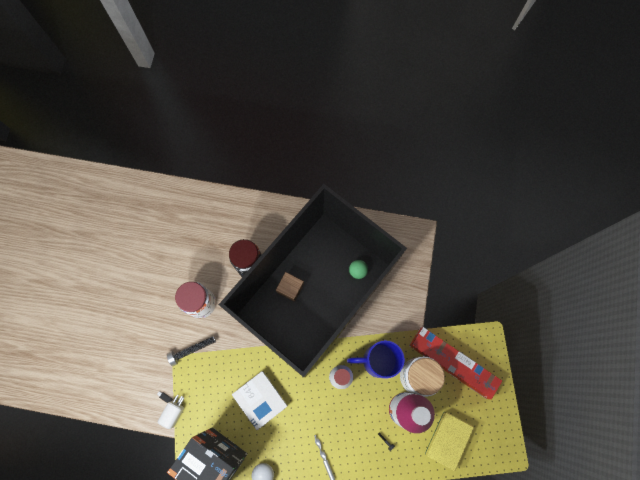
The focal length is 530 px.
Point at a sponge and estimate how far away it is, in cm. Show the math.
Location: (449, 441)
Edge pixels: (440, 462), (459, 419)
Apparent size = √((459 - 440)² + (462 - 419)²) = 47 px
True size ≈ 8.9 cm
Distance = focal length · true size / apparent size = 530 · 8.9 / 47 = 100.4 cm
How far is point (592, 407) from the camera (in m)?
0.992
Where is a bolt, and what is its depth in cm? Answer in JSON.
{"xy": [188, 351], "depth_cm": 107.6}
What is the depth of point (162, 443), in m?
1.780
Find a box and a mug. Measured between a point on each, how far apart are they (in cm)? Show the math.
Box: pixel (456, 363), depth ≈ 105.7 cm
Mug: pixel (382, 360), depth ≈ 109.0 cm
Difference across the image ≈ 14.4 cm
Depth difference = 109.0 - 105.7 = 3.3 cm
Distance = √(difference across the image² + depth difference²) = √(14.4² + 3.3²) = 14.8 cm
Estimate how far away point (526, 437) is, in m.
1.267
